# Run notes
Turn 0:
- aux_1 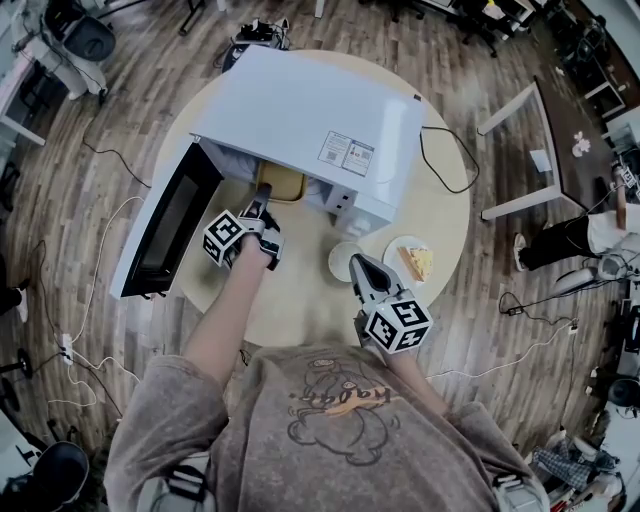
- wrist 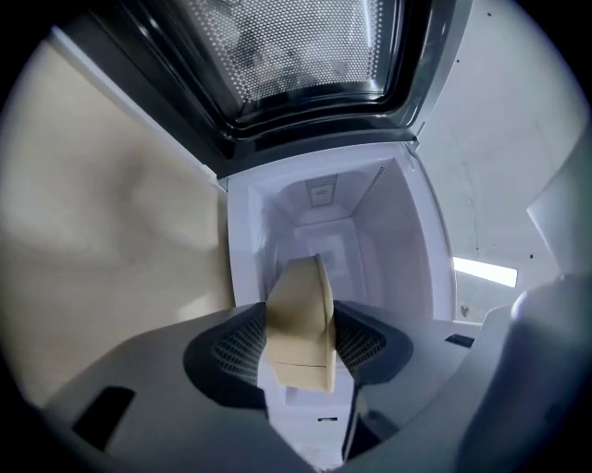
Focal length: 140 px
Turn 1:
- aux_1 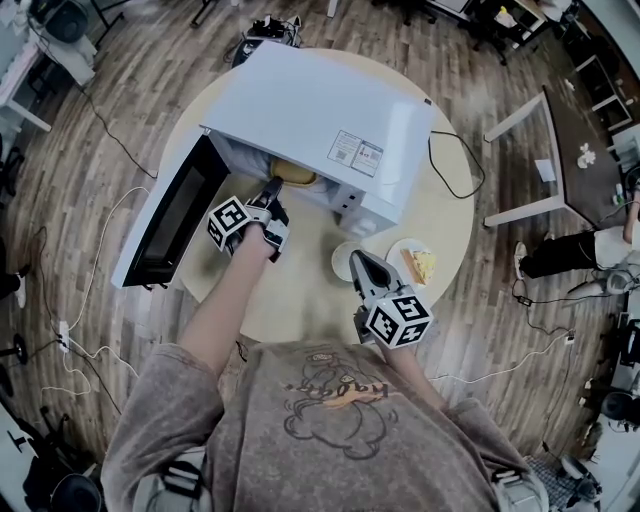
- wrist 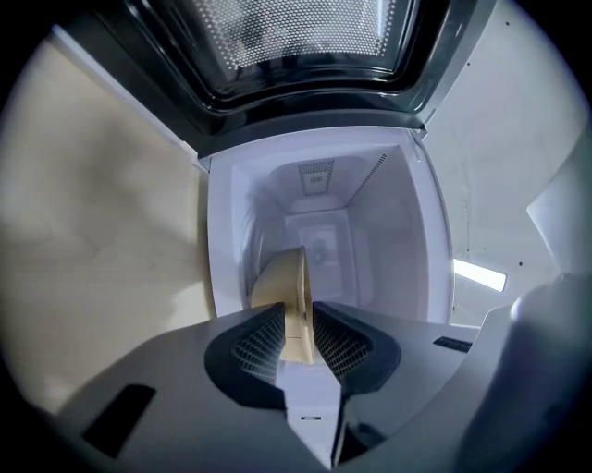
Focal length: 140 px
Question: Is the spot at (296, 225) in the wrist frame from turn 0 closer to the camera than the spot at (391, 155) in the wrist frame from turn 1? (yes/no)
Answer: no

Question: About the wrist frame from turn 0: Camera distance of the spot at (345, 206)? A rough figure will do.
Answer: 325 mm

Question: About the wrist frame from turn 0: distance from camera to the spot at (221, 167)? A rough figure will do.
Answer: 133 mm

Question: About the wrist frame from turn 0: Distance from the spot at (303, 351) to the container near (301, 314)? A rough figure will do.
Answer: 30 mm

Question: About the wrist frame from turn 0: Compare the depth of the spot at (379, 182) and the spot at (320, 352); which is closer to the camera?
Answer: the spot at (320, 352)

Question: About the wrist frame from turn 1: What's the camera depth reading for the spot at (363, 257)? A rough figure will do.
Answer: 296 mm

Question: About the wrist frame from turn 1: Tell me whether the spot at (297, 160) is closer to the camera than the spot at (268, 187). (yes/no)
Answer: yes

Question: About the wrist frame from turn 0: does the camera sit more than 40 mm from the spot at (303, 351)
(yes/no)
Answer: yes

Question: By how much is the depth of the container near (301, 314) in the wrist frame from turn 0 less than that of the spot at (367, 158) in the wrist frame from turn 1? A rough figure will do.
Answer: 54 mm

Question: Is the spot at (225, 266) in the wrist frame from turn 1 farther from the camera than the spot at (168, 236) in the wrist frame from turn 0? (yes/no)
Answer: yes

